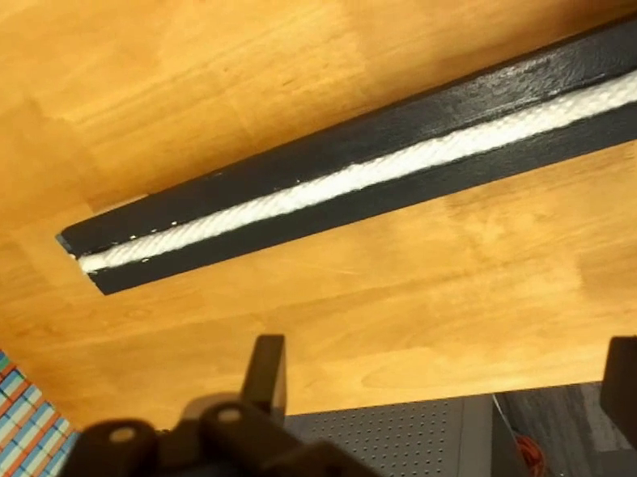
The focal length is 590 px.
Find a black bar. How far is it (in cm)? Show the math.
Location: (303, 162)
Edge pixels: (445, 86), (474, 186)
Apparent size = √((474 − 445)² + (186 − 86)²) = 104 px
Physical size ≈ 6.7 cm
Distance = focal length × physical size / apparent size = 590 × 6.7 / 104 = 38.0 cm
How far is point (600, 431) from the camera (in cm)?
163.4
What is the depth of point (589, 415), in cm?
160.8
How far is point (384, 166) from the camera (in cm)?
39.5
